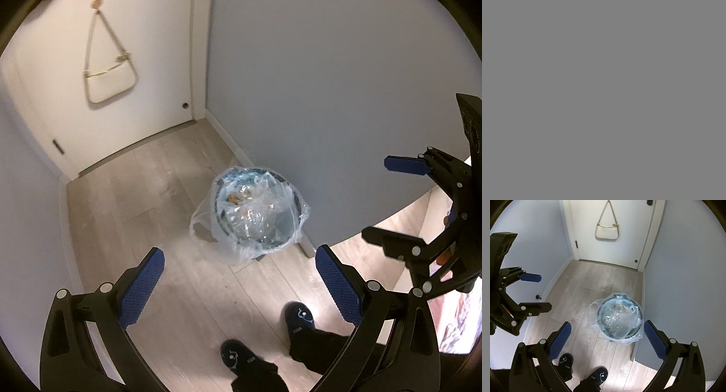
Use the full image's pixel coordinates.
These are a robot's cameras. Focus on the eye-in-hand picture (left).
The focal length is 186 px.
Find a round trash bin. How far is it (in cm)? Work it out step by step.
Position in the image: (292, 232)
Endpoints: (210, 189), (297, 241)
Apparent size = sqrt((297 - 210)**2 + (241 - 189)**2) = 101 px
Physical size ~ 25.6 cm
Distance = focal length * physical size / apparent size = 186 * 25.6 / 101 = 47.1 cm
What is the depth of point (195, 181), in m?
0.82
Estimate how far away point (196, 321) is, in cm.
54.8
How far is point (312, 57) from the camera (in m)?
0.31
